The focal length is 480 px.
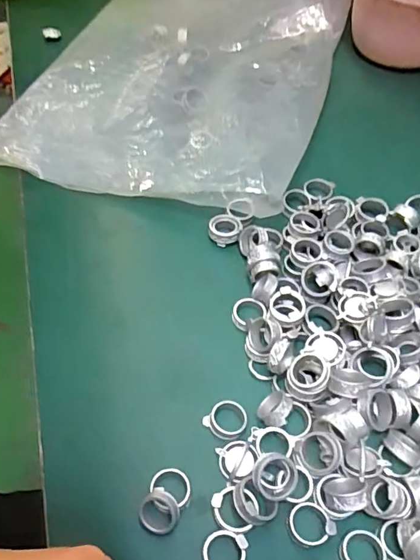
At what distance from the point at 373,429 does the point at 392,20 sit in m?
0.405

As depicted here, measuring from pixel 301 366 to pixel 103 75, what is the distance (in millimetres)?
373

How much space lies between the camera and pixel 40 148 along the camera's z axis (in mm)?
468

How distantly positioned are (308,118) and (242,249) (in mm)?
142

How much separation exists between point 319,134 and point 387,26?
124mm

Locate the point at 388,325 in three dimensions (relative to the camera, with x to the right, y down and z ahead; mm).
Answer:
(122, 34, 341)

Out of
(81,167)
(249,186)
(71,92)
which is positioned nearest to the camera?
(249,186)

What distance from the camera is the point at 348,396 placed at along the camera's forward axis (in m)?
0.306

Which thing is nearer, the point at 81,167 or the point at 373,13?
the point at 81,167

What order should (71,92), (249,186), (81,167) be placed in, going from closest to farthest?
(249,186) → (81,167) → (71,92)

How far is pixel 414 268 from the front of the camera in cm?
38.8

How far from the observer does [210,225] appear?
41.6 centimetres

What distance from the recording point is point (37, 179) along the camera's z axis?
447 mm

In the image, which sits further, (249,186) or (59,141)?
(59,141)

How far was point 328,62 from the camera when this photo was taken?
0.530m

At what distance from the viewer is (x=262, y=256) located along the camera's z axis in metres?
0.378

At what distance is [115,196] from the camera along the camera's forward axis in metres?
0.435

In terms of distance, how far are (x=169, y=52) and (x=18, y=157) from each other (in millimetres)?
201

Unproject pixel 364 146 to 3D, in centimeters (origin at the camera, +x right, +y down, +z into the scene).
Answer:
(15.5, -13.3, 51.8)

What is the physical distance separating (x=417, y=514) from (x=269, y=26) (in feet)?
1.643

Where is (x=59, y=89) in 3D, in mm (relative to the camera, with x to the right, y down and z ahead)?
(-158, -194, 507)

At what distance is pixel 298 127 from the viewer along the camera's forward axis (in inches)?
17.46

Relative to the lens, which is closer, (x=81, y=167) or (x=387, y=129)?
(x=81, y=167)
